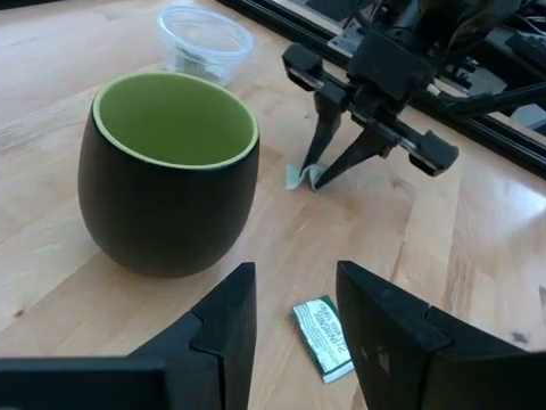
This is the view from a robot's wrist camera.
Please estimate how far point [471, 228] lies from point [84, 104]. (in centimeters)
40.8

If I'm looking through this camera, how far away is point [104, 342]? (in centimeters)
20.2

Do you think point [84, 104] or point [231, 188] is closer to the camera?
point [231, 188]

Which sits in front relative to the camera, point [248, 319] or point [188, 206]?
point [248, 319]

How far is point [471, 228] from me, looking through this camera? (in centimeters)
39.8

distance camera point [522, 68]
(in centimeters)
72.2

